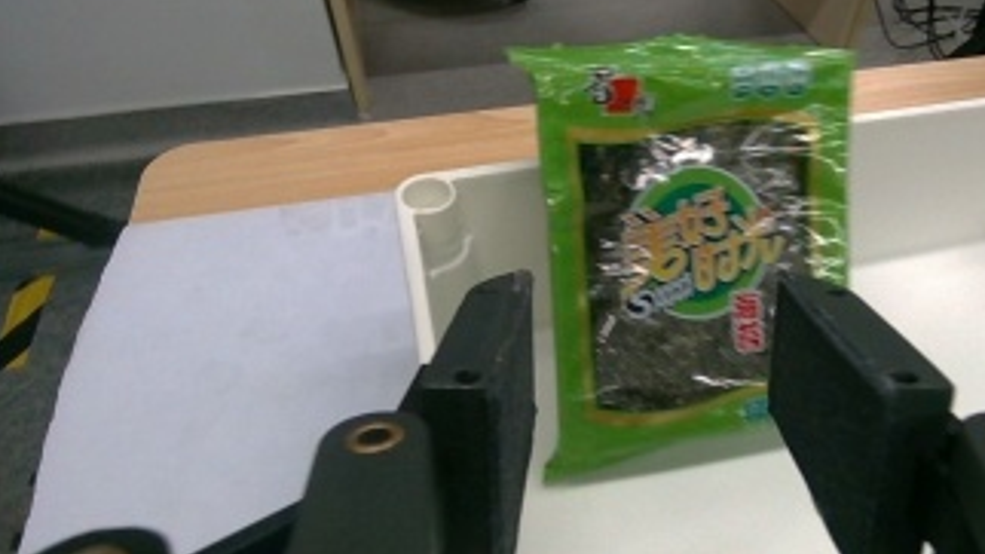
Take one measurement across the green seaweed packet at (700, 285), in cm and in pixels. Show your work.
Physical size ≈ 13.4 cm
Opposite edges: (680, 37), (712, 434)
Size in the image = √((712 − 680)² + (434 − 37)²) = 398 px
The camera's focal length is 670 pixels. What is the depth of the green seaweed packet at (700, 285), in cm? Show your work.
Depth = focal length × physical size ÷ size in the image = 670 × 13.4 ÷ 398 = 22.6 cm
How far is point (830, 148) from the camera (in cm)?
22.3
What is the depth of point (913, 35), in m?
1.713
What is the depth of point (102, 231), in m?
1.106
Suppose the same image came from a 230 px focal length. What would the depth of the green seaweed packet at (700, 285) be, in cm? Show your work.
Depth = focal length × physical size ÷ size in the image = 230 × 13.4 ÷ 398 = 7.7 cm
